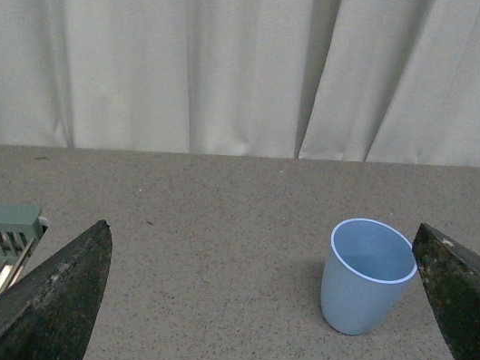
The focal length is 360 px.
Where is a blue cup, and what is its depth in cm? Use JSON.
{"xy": [370, 264], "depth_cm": 38.9}
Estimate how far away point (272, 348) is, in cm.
36.5
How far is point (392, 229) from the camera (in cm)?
36.8
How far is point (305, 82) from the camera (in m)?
0.589
